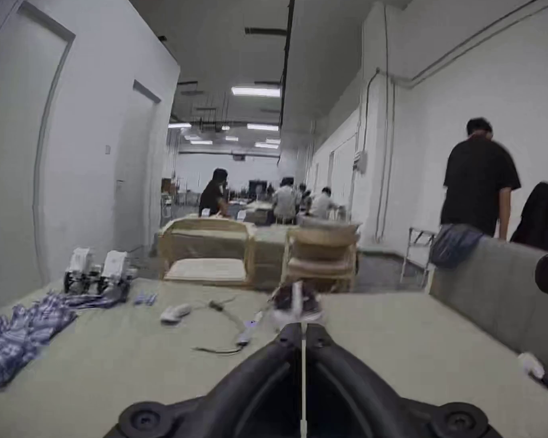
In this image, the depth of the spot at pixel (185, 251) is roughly 2.02 metres.
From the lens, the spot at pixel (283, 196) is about 4.78 metres away.
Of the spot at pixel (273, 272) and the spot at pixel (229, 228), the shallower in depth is the spot at pixel (229, 228).
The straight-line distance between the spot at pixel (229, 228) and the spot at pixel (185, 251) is 0.71 metres.
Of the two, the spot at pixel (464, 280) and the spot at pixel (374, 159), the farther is the spot at pixel (374, 159).
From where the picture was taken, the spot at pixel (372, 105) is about 3.57 metres away.
